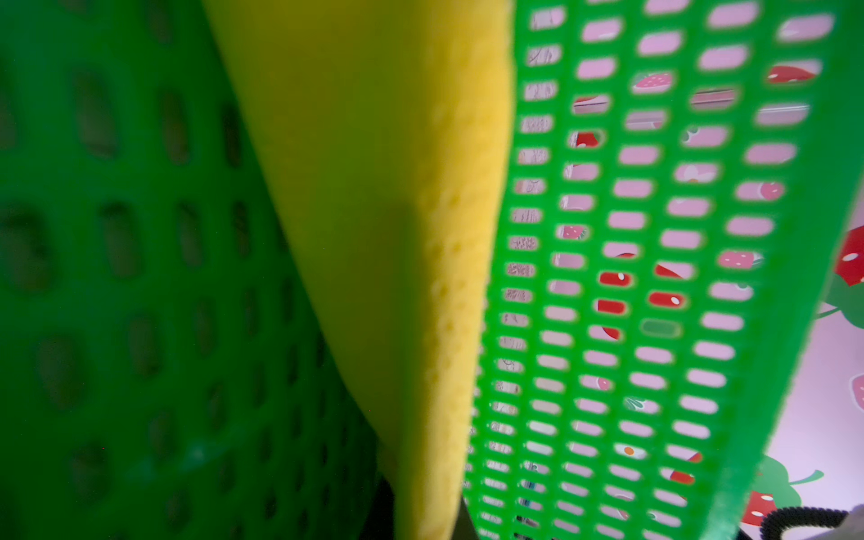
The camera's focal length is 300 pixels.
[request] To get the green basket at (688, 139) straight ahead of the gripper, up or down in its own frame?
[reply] up
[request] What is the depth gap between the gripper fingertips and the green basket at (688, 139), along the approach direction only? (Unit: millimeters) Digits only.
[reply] 10
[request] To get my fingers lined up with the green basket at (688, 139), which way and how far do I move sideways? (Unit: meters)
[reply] right by 0.060
